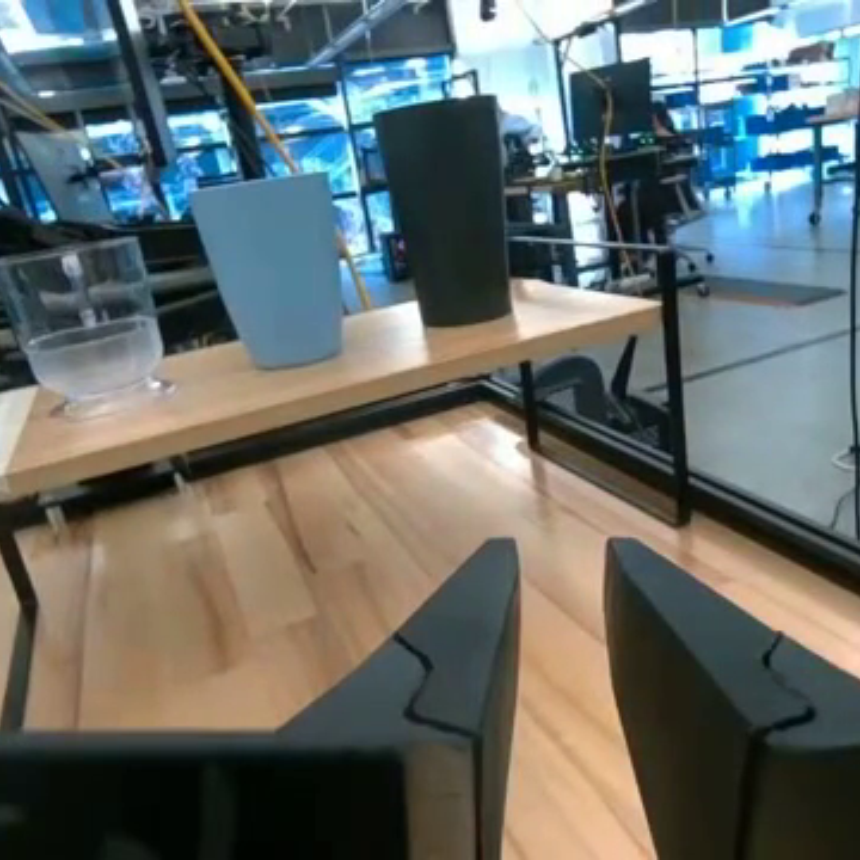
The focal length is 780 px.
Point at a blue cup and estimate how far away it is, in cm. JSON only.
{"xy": [268, 216], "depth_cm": 41.1}
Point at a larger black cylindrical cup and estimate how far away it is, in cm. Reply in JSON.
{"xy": [438, 139], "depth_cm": 44.9}
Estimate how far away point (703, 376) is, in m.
3.17
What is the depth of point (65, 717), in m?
0.41
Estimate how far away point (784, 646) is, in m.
0.07
